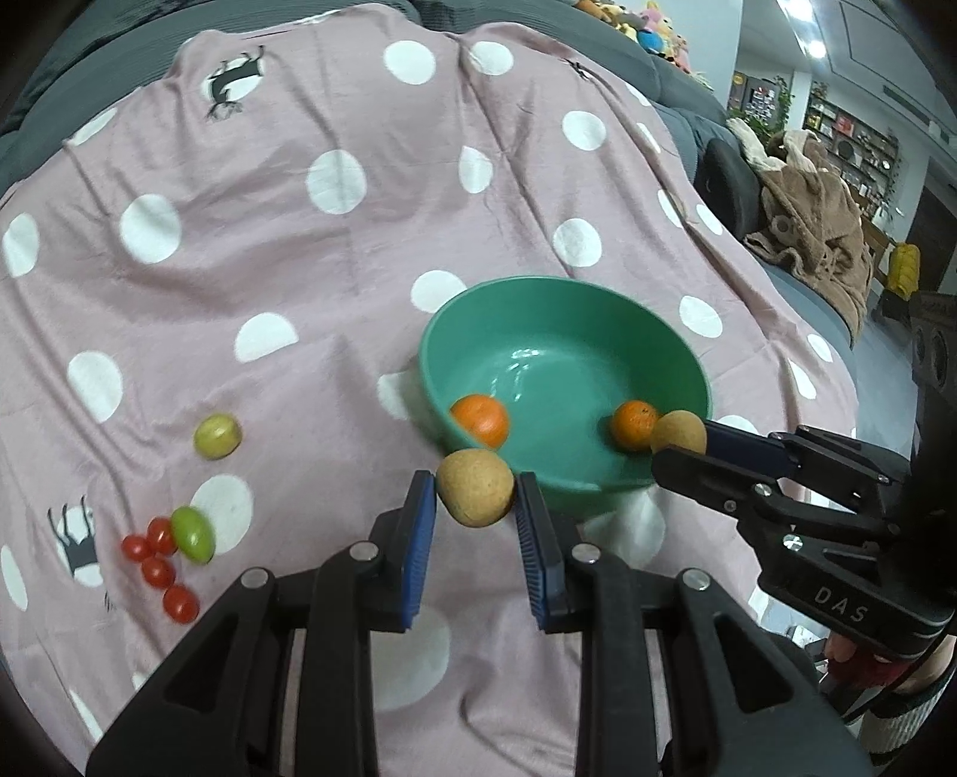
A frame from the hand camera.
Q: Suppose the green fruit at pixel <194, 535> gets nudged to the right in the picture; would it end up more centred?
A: yes
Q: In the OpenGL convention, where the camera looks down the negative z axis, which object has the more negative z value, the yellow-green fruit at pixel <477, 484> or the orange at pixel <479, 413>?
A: the orange
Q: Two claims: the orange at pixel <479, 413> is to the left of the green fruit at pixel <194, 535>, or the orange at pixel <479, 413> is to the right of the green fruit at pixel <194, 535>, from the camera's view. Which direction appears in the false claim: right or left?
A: left
